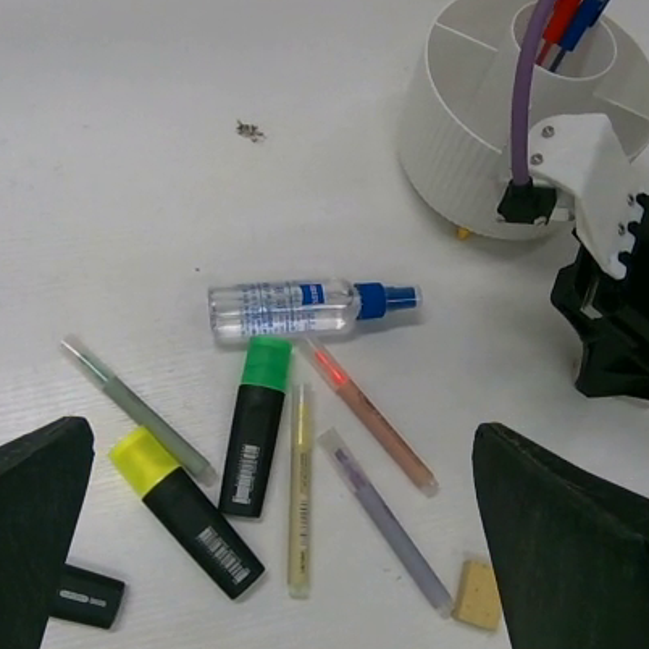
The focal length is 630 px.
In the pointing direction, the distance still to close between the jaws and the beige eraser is 3.0 centimetres.
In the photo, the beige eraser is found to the right of the gripper.
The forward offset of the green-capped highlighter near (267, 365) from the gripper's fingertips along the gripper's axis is 15.0 centimetres.
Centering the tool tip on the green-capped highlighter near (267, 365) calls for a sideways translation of 1.5 centimetres left.
